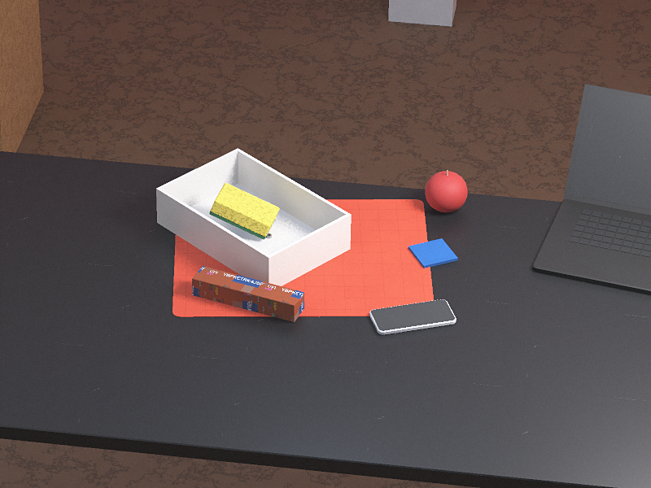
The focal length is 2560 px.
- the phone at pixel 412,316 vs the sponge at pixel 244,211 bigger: phone
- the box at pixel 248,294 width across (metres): 0.05
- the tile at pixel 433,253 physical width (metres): 0.07
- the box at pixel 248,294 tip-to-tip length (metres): 0.20
